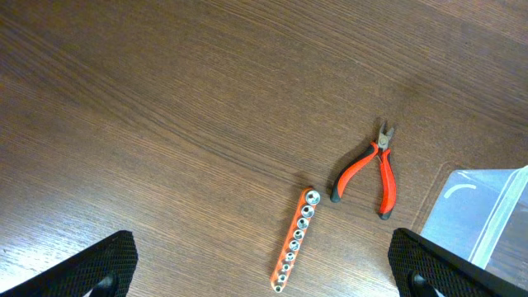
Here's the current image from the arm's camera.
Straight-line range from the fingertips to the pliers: 255 millimeters.
